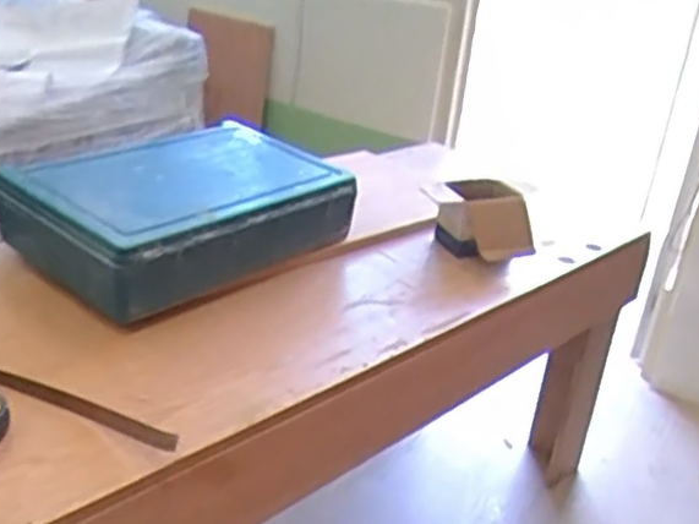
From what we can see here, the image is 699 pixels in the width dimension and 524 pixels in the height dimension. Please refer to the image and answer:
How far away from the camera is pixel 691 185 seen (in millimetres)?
2316

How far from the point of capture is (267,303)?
1.226 meters

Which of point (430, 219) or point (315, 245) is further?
point (430, 219)

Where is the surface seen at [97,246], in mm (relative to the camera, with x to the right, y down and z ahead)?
(-330, -20, 1074)

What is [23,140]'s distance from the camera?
2.060 m

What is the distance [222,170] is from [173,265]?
33.6cm

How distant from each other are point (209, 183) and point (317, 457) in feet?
1.778

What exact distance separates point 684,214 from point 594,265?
38.54 inches

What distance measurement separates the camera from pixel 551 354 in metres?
1.756

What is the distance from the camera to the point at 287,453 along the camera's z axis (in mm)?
972

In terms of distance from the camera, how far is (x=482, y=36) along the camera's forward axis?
2.082 metres

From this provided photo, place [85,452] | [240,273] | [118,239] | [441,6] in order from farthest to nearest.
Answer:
[441,6], [240,273], [118,239], [85,452]

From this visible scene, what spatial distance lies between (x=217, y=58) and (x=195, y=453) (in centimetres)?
208.8

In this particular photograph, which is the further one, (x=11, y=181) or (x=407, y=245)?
(x=407, y=245)

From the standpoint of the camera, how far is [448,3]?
2.273 m

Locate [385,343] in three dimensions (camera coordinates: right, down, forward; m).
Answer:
(0.051, 0.117, 1.173)

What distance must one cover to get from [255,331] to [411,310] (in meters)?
0.272

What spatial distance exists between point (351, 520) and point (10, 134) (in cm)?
126.1

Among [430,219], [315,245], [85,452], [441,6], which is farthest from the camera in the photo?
[441,6]

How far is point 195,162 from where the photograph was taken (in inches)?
56.01

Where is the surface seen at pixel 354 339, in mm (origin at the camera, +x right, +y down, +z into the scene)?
(7, 113, 1182)

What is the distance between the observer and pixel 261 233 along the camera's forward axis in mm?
1234

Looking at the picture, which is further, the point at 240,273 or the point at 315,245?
the point at 315,245
